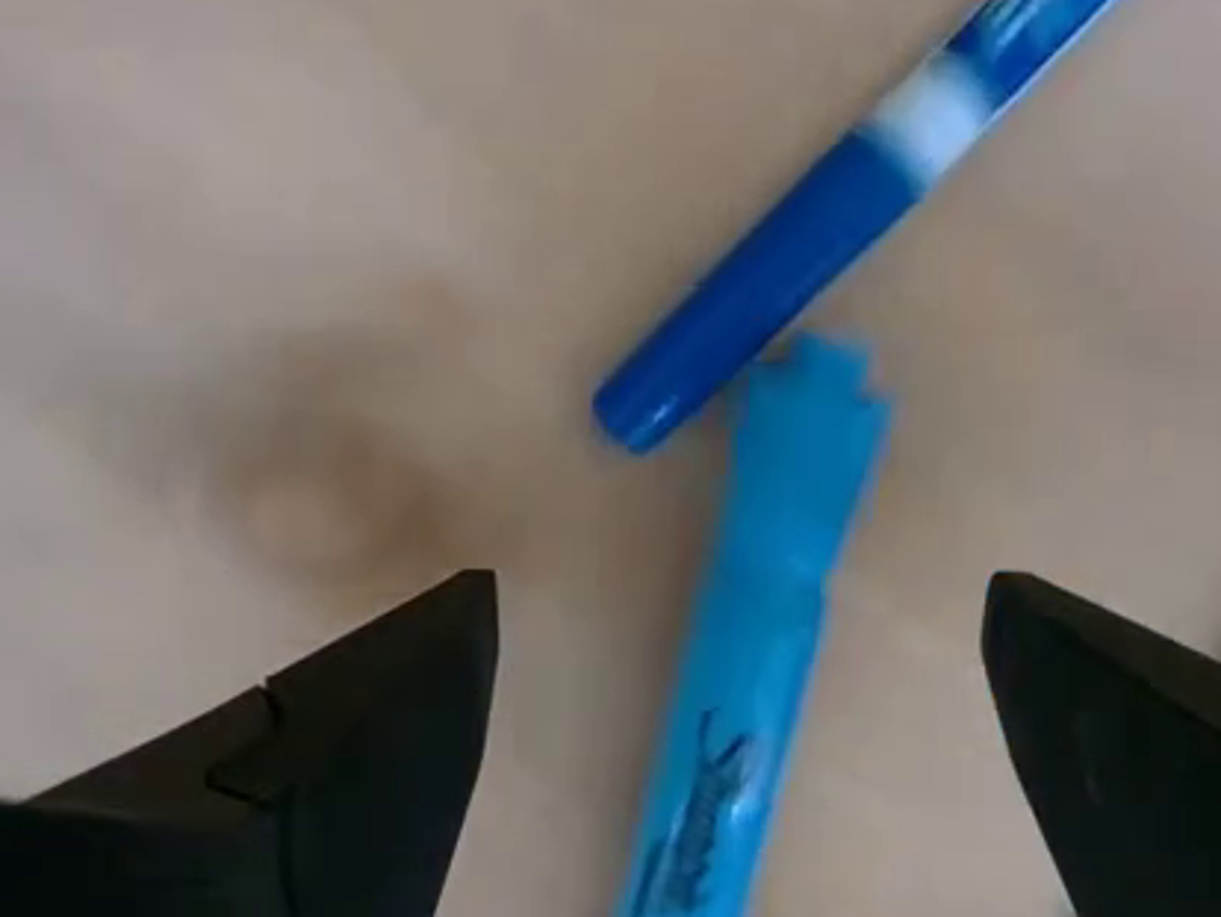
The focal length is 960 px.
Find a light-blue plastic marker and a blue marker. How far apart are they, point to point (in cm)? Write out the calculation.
Light-blue plastic marker: pixel (809, 429), depth ~ 12.1 cm
Blue marker: pixel (901, 148), depth ~ 11.7 cm
Difference across the image ~ 3.6 cm
Depth difference = 12.1 - 11.7 = 0.4 cm
Total distance = sqrt(difference across the image**2 + depth difference**2) = sqrt(3.6**2 + 0.4**2) = 3.6 cm
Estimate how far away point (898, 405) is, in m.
0.128
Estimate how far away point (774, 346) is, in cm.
12.6
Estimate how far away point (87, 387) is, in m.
0.123
